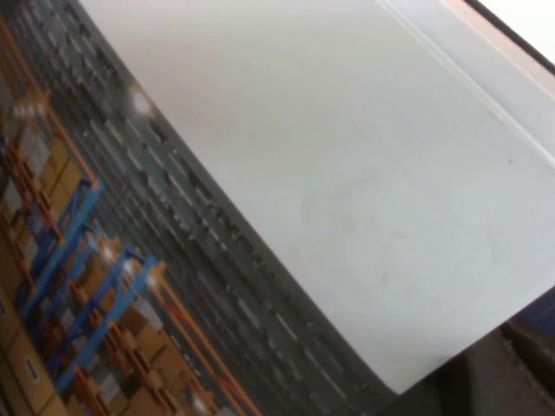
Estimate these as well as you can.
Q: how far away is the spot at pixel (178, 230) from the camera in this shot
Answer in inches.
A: 4.7 in.
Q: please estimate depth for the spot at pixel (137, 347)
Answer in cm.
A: 13.2 cm.
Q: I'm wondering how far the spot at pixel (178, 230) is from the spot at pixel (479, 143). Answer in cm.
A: 6.6 cm.
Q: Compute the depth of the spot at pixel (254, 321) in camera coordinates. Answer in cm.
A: 10.8 cm.
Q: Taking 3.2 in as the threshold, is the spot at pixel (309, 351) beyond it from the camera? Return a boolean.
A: True
